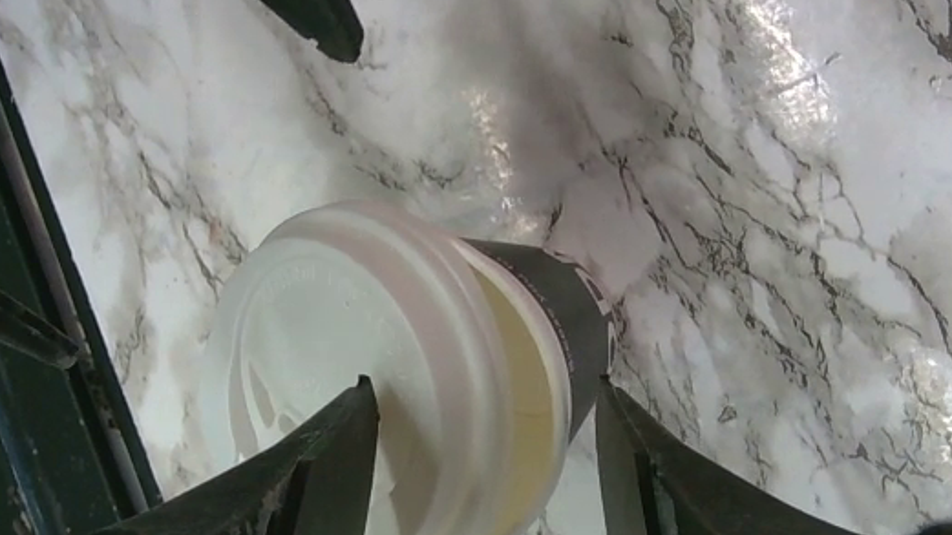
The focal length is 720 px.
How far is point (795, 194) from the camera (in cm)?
22.8
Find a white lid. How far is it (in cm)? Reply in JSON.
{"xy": [353, 289], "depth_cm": 14.6}
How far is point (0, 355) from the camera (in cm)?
38.8
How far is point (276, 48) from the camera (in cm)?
29.5
